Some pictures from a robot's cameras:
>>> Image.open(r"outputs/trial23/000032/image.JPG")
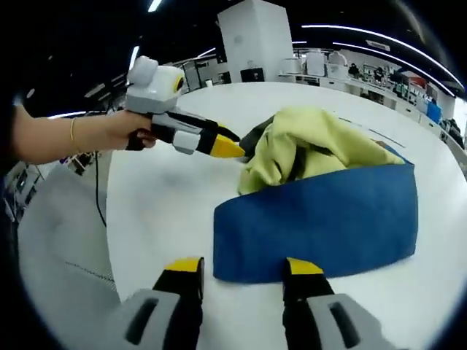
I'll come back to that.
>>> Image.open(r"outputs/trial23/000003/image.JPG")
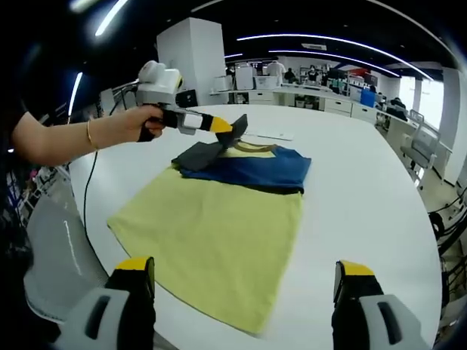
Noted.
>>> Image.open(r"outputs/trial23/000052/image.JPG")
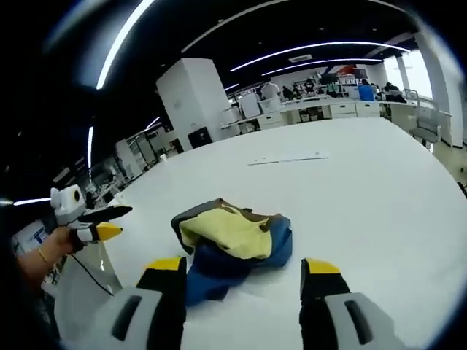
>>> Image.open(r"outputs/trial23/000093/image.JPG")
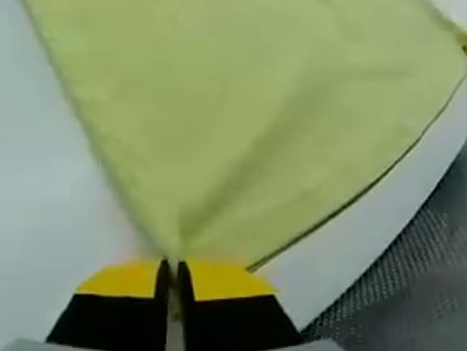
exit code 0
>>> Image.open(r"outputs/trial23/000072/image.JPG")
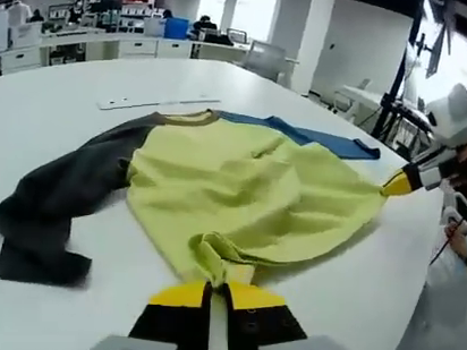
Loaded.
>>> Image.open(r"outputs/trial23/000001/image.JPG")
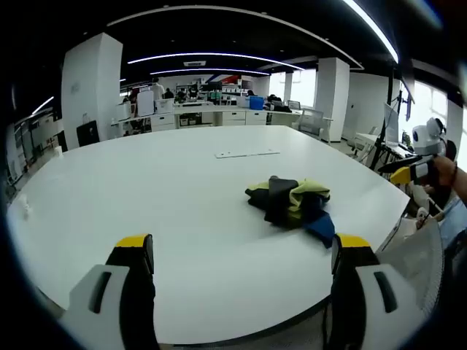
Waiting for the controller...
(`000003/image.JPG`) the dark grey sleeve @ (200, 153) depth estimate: 0.442 m
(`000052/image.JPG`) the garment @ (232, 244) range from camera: 0.189 m
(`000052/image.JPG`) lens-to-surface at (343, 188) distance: 0.282 m
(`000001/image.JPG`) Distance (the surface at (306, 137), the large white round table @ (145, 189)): 1.017 m
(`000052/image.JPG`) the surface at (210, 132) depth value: 2.673 m
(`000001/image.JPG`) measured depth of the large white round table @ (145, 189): 0.414 m
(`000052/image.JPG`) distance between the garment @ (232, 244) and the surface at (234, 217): 0.056 m
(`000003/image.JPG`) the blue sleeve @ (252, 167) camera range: 0.363 m
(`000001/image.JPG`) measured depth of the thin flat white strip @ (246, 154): 0.669 m
